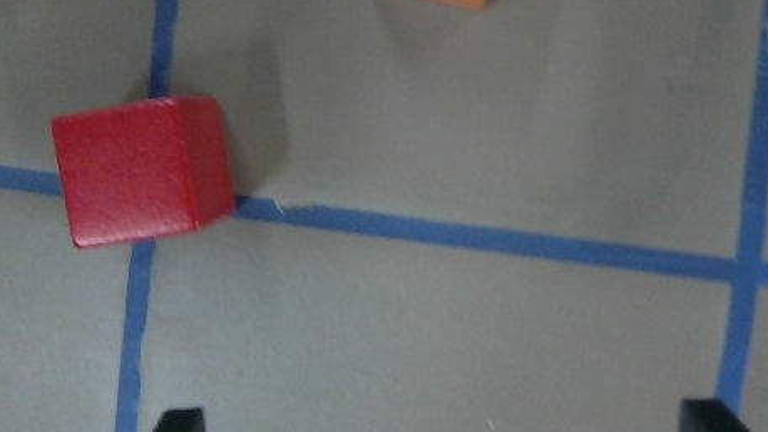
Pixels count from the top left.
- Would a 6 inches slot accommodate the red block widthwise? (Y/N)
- Y.
